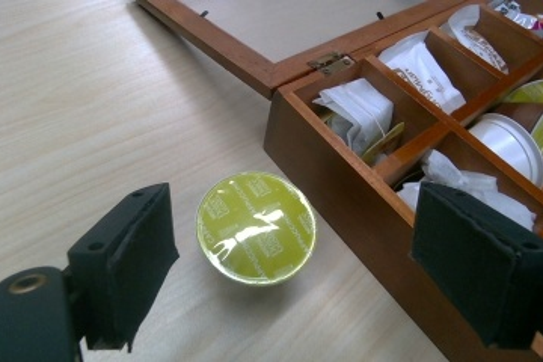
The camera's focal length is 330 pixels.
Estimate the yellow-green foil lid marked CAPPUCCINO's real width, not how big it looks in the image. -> Close to 2.0 inches.
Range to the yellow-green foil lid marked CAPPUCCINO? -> The depth is 5.6 inches.
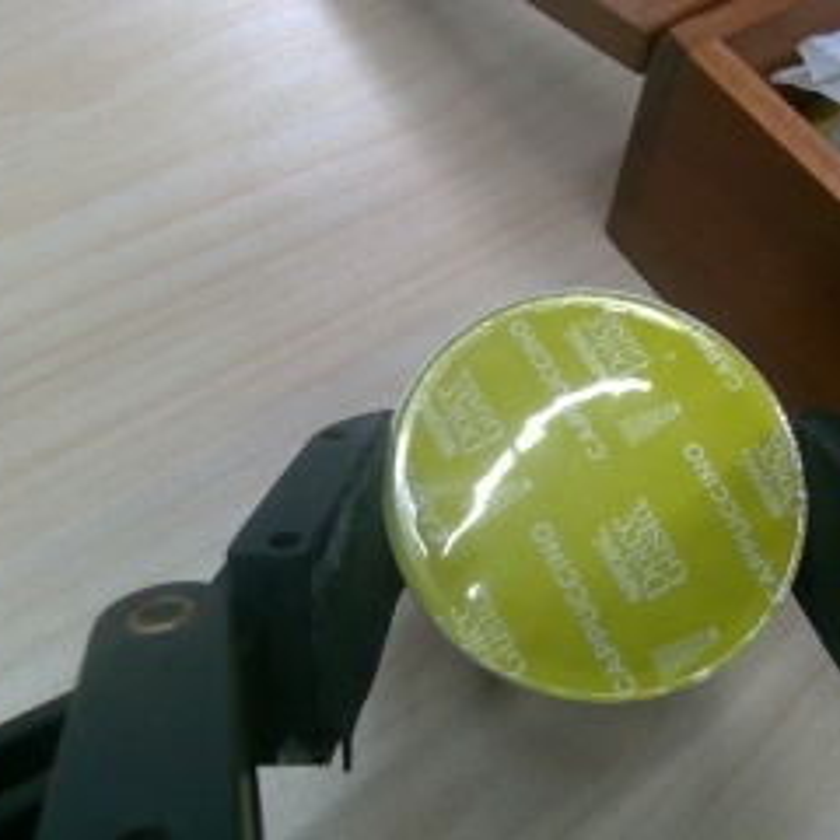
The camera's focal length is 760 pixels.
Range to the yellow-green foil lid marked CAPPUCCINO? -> The depth is 3.4 inches.
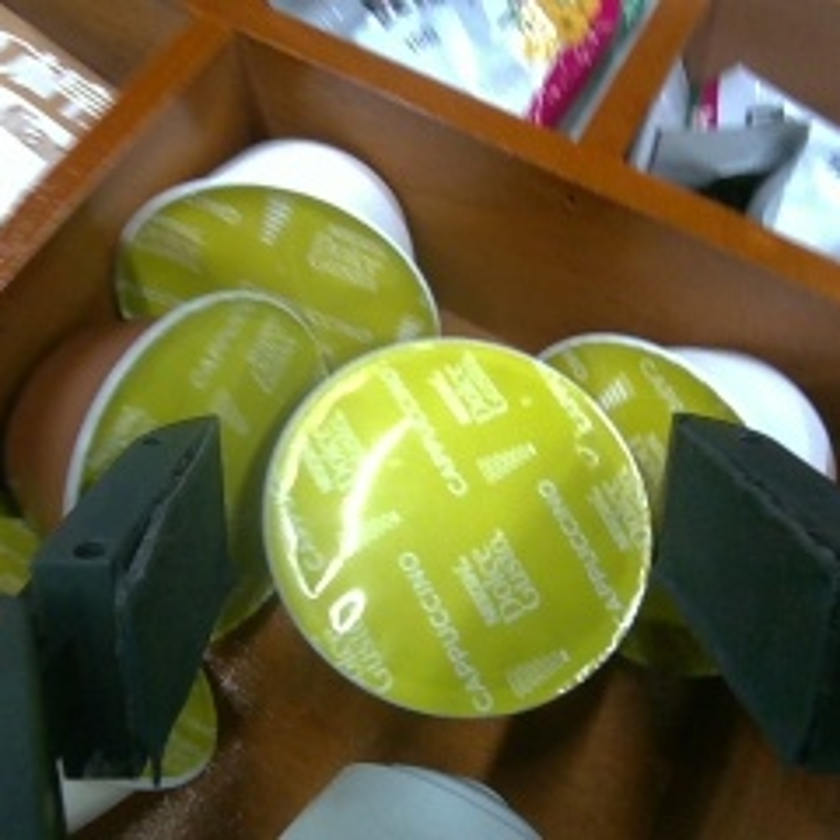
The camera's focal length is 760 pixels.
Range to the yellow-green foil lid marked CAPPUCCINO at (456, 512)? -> The depth is 4.0 inches.
